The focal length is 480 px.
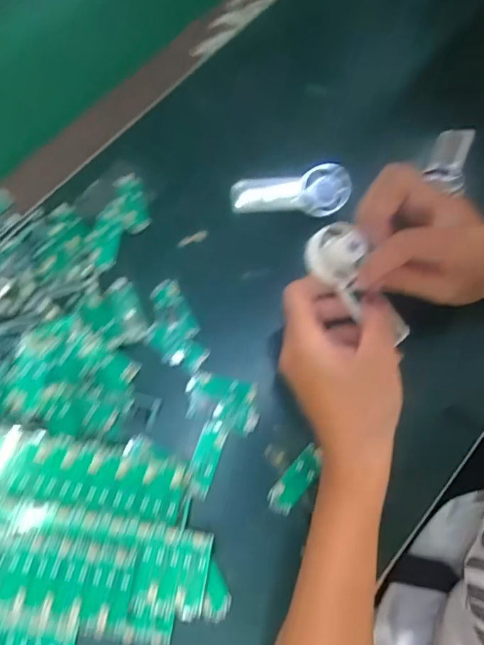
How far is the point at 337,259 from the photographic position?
0.304 metres

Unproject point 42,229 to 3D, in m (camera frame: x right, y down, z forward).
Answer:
(-0.165, -0.077, 0.392)

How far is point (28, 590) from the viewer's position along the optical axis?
315 mm

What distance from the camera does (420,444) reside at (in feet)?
1.256

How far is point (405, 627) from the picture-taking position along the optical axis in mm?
396

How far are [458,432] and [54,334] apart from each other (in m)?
0.324

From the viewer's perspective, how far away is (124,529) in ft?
1.056

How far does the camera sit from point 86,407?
35.0 cm

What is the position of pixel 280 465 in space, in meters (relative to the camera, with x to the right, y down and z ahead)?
(0.029, 0.106, 0.354)

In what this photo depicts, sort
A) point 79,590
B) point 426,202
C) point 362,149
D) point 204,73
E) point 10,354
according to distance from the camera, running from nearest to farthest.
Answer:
point 426,202, point 79,590, point 10,354, point 204,73, point 362,149

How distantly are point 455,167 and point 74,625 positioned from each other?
1.457ft

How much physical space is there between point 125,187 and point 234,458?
0.244 metres

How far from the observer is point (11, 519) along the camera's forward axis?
1.054 feet

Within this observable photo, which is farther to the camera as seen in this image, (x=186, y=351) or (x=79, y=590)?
(x=186, y=351)

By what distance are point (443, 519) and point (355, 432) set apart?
0.631 ft

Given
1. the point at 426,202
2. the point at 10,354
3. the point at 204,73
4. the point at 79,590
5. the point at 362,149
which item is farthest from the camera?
the point at 362,149

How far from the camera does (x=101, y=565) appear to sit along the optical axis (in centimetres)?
31.3

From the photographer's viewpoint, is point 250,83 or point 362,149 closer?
point 250,83

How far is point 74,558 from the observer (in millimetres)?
314

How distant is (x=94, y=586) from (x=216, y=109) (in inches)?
15.73

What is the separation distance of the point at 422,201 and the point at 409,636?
352mm

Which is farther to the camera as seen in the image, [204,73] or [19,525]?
[204,73]

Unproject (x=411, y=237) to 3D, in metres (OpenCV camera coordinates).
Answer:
(0.098, -0.050, 0.276)
